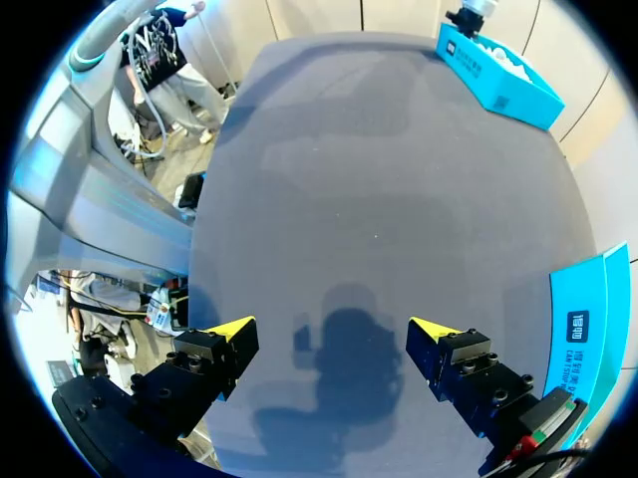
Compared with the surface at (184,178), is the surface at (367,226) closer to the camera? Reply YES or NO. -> YES.
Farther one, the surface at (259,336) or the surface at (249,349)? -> The surface at (259,336).
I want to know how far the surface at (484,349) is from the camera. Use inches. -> Approx. 2.4 inches.
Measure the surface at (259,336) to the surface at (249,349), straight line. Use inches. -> Approx. 7.3 inches.
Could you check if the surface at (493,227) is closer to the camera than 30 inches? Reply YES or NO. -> YES.
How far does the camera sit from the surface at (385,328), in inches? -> Approx. 9.8 inches.
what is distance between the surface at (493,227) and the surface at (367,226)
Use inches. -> Approx. 8.4 inches.
